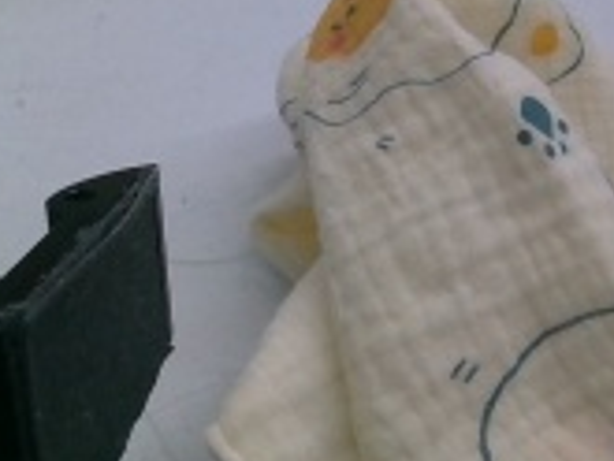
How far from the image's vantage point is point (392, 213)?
0.161m

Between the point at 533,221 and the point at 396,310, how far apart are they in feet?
0.108

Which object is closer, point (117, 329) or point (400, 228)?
point (117, 329)

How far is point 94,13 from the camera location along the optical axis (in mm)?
315

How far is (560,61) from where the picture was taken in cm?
23.0

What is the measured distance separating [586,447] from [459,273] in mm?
39

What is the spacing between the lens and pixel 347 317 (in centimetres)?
15.4

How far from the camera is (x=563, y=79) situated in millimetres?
231

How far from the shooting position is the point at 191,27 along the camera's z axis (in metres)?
0.313

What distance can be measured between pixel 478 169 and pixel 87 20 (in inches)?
7.98

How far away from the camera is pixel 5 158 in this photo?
0.814ft

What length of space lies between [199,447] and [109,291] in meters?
0.104

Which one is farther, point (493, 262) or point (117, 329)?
point (493, 262)

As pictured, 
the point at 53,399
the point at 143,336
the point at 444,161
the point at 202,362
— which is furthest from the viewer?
the point at 202,362

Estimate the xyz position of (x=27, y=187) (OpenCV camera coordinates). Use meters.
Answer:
(-0.080, -0.013, 0.239)

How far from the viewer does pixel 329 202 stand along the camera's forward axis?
167mm

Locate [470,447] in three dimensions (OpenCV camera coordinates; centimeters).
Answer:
(2.9, 3.9, 14.4)

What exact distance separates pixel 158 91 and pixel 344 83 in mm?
115

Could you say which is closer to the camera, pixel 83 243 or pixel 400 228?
pixel 83 243

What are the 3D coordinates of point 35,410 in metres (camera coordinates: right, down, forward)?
(-0.022, 0.015, 0.070)

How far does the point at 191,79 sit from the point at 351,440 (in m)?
0.170

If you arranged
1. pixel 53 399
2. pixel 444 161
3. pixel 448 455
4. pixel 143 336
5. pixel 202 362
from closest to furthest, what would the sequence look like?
pixel 53 399
pixel 143 336
pixel 448 455
pixel 444 161
pixel 202 362

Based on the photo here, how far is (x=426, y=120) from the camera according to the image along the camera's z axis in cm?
16.8
